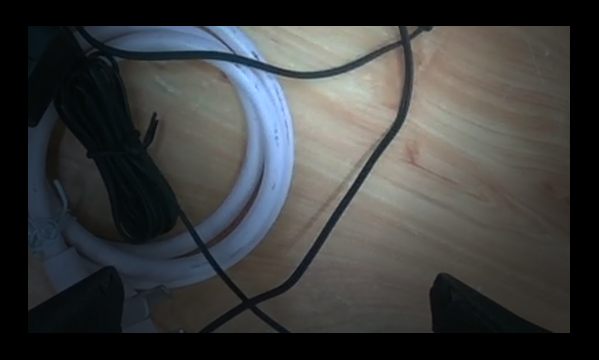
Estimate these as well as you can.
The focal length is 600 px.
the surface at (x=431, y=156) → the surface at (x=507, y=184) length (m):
0.034
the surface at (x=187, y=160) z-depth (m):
0.214
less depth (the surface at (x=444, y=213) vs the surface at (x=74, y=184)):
surface at (x=74, y=184)
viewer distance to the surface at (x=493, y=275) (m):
0.239
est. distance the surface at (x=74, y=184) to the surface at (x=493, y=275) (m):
0.163
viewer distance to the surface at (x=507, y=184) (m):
0.240
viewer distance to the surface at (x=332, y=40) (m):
0.225
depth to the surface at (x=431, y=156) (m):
0.233
